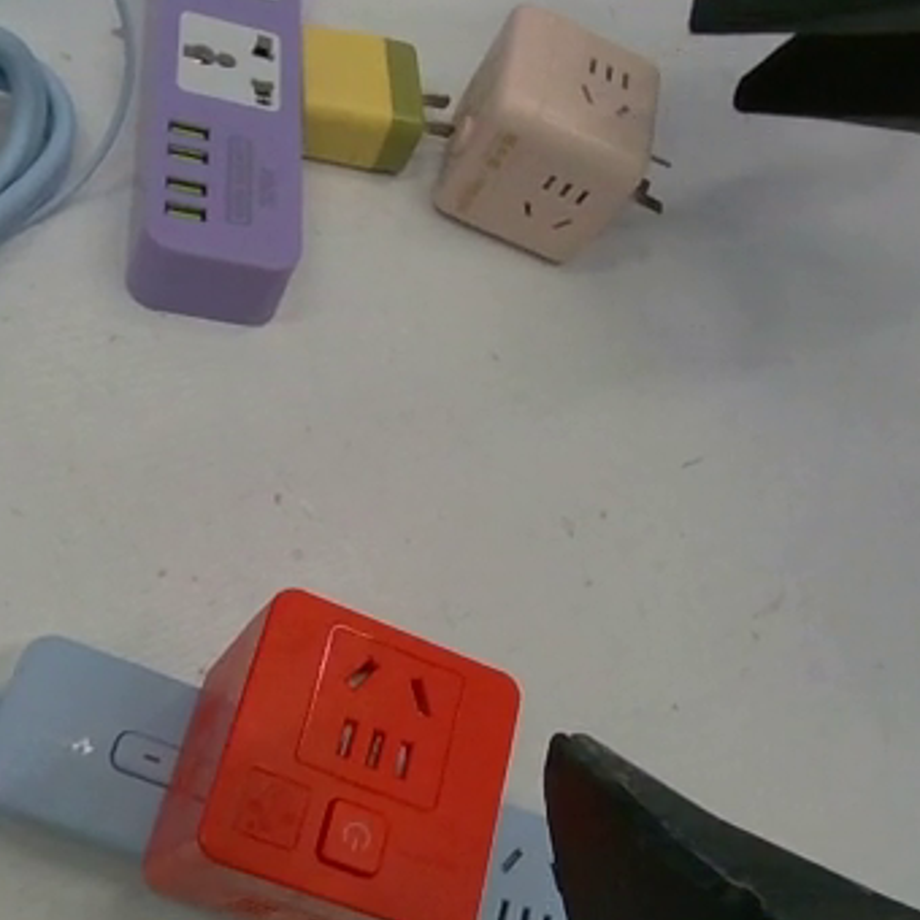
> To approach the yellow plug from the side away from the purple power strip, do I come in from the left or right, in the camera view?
right
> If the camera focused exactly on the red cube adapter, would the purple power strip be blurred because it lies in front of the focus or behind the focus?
behind the focus
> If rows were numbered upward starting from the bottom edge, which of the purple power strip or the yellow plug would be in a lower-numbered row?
the purple power strip
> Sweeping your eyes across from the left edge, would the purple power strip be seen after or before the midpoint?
before
